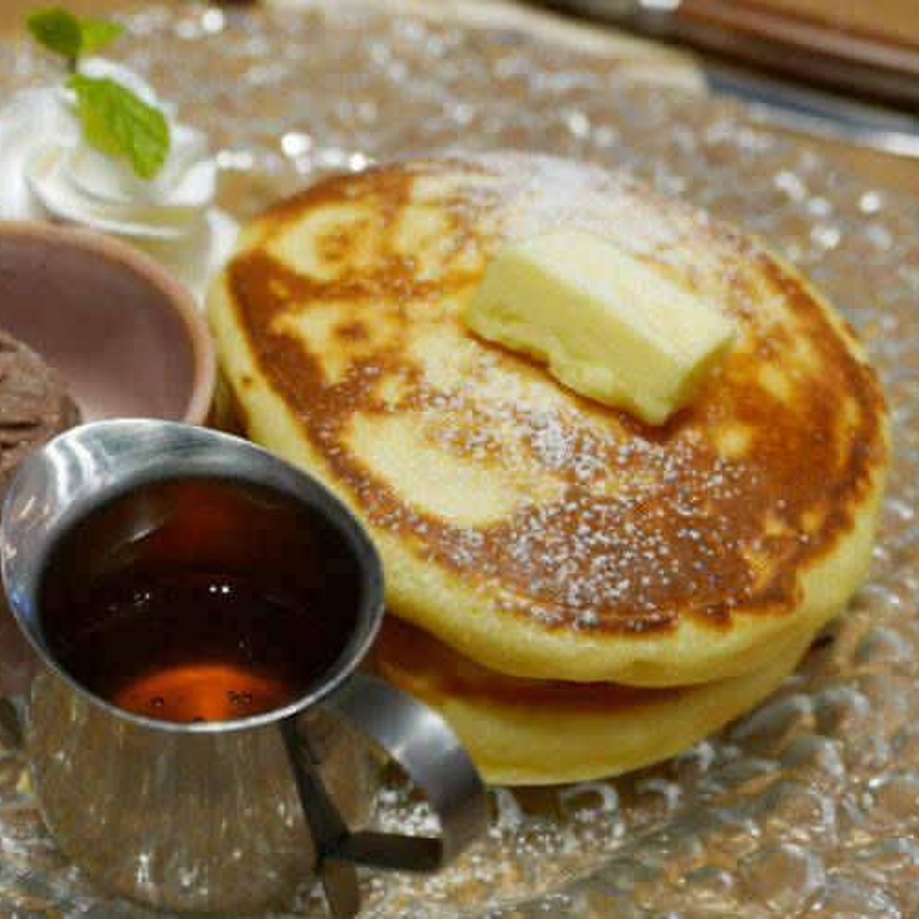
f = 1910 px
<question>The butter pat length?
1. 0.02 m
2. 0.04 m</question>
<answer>2</answer>
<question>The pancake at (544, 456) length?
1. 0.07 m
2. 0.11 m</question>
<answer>2</answer>
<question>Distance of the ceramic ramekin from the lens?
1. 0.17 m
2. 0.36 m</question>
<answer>2</answer>
